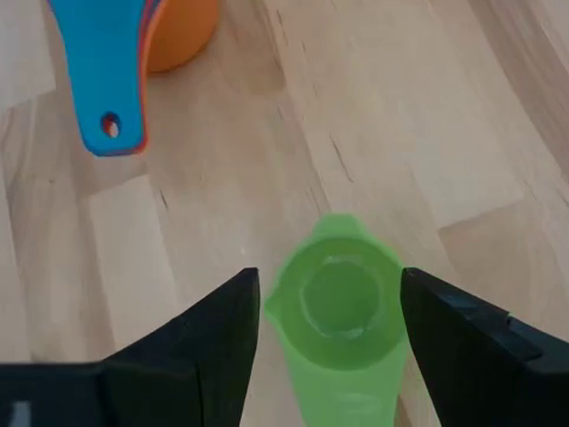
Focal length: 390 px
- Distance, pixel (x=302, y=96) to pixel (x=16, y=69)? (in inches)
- 7.6 inches
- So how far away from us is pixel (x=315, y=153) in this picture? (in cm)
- 20.5 centimetres
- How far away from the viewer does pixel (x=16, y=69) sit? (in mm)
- 255 millimetres
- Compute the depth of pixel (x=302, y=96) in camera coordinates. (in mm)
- 214 millimetres
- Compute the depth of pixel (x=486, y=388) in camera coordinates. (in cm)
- 6.6 centimetres
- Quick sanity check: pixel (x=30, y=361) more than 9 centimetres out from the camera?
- yes
